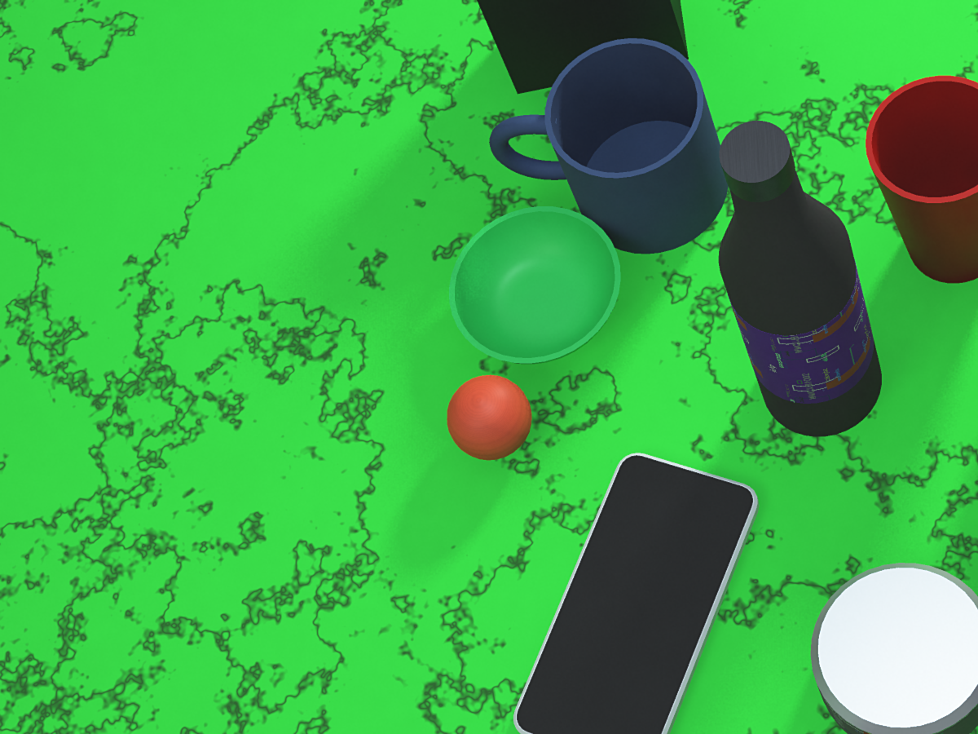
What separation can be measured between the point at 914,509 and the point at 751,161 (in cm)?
24.5

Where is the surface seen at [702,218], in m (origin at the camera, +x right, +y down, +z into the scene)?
(0.110, -0.076, 1.342)

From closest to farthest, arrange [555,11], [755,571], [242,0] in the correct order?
[755,571] < [555,11] < [242,0]

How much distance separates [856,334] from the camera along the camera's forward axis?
1.22 metres

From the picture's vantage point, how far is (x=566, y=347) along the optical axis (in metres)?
1.33

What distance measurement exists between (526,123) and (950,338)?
23.8 centimetres

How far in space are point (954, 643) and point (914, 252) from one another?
20.7 centimetres

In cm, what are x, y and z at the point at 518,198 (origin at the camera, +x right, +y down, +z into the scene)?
(1.6, -8.9, 138.6)

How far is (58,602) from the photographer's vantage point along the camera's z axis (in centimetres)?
134.8

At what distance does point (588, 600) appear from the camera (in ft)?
4.17

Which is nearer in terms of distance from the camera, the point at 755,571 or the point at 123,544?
the point at 755,571

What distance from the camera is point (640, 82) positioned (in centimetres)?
134.8

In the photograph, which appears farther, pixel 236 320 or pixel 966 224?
pixel 236 320

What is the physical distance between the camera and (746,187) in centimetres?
109.6

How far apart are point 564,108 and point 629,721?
31.4cm

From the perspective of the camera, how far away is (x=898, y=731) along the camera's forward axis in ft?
3.87

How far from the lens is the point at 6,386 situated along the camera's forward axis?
55.59 inches
